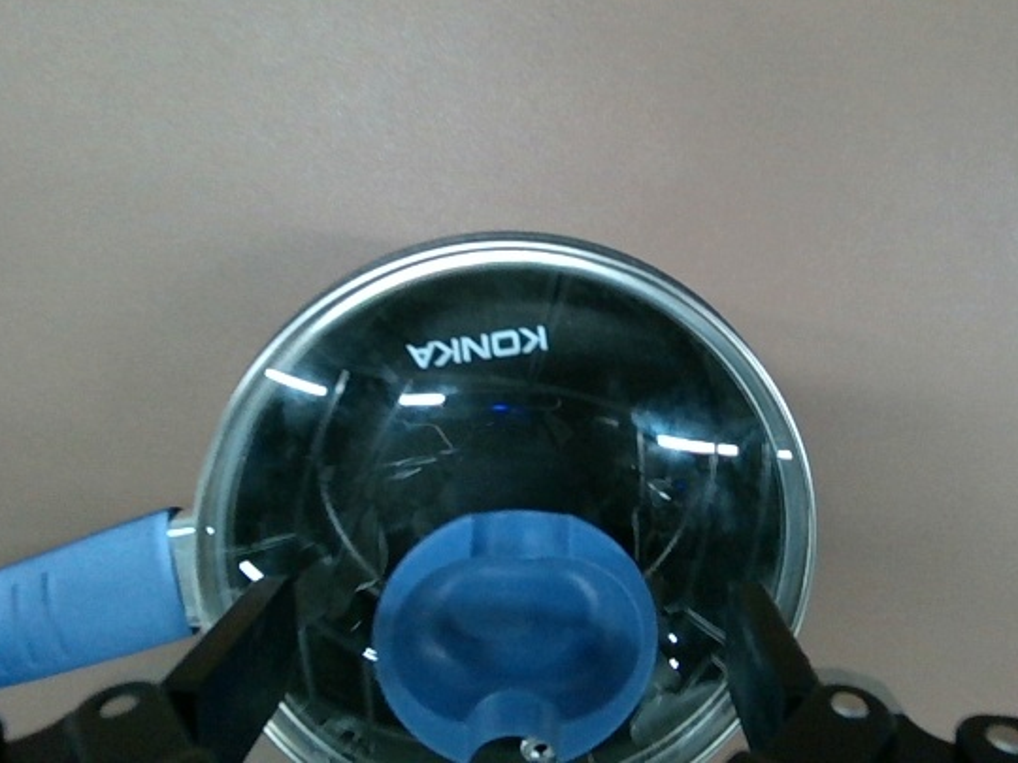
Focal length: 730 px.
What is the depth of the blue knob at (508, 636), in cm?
15.7
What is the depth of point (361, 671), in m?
0.19
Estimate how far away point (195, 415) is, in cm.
28.1
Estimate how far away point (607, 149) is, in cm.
28.0
